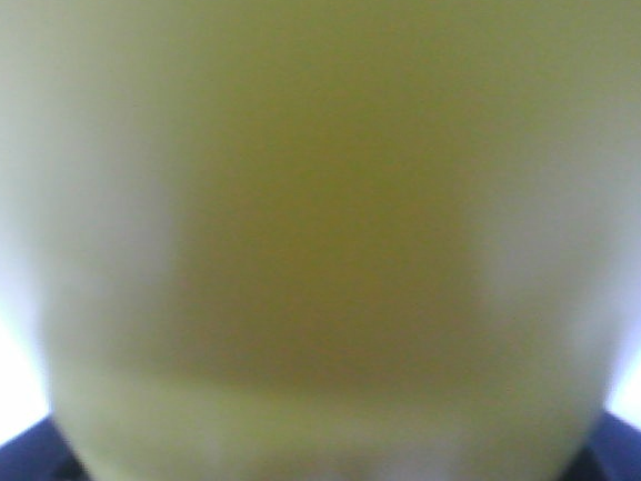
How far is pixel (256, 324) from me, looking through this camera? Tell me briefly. Depth: 10.6 cm.
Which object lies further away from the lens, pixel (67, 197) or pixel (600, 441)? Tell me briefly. It's pixel (600, 441).
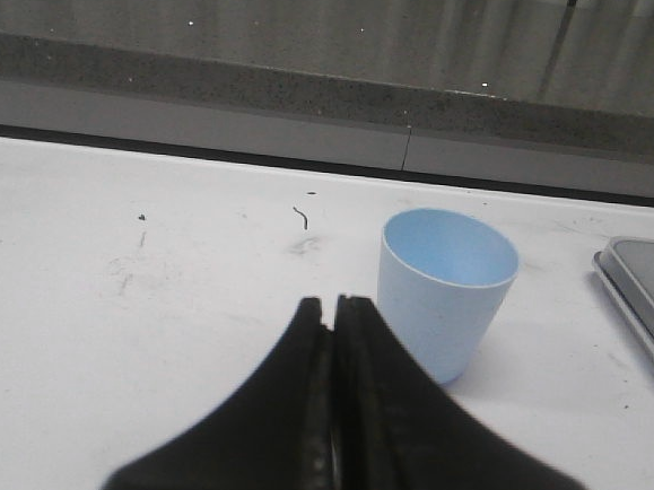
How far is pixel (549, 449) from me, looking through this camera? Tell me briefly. Depth: 30.1 cm.
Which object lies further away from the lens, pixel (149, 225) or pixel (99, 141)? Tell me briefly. It's pixel (99, 141).
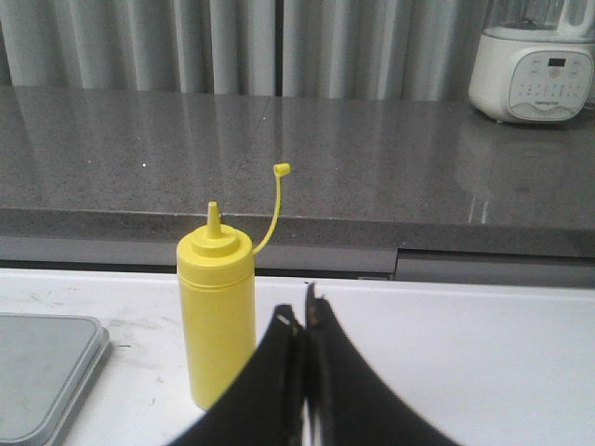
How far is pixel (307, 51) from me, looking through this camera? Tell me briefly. Depth: 110.4 cm.
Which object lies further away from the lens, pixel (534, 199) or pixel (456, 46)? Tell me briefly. It's pixel (456, 46).
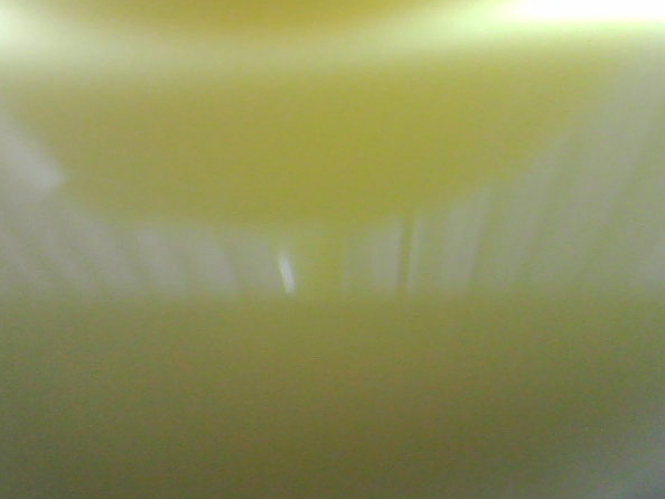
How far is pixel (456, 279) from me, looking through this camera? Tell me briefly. Depth: 19.3 cm.
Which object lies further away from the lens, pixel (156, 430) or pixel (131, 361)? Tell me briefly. It's pixel (131, 361).
